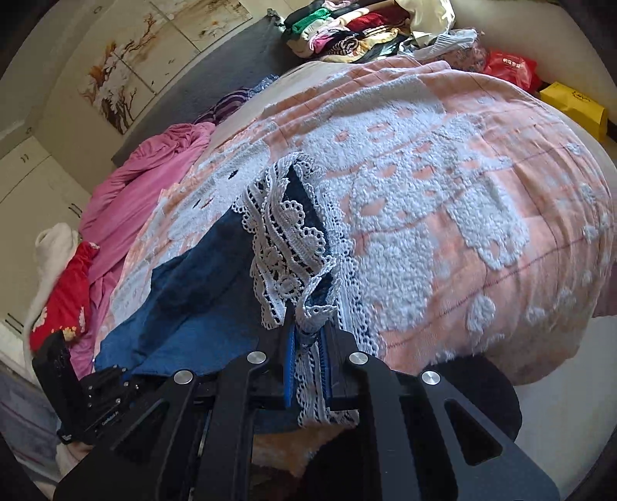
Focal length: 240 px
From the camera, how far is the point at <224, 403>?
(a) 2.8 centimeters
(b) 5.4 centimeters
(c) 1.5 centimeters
b
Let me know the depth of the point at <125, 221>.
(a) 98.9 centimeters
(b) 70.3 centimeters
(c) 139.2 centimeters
b
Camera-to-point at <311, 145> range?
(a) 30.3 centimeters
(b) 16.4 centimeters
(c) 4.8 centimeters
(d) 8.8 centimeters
a
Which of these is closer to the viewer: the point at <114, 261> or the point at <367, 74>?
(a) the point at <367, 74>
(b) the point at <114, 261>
a
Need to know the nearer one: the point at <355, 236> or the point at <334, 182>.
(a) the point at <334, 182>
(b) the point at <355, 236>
b
